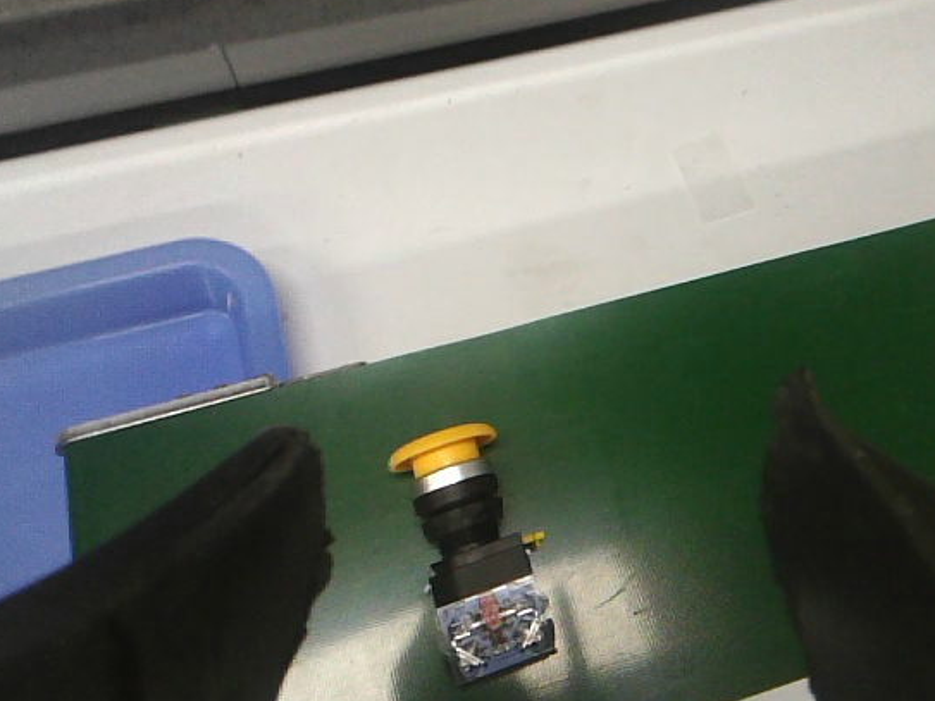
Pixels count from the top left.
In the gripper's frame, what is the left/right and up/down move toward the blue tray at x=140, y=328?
Left 172 mm; down 77 mm.
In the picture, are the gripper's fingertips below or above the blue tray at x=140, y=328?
Below.
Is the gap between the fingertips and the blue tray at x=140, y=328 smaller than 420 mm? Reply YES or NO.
YES.
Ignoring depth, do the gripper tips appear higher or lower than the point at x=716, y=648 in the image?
Higher.
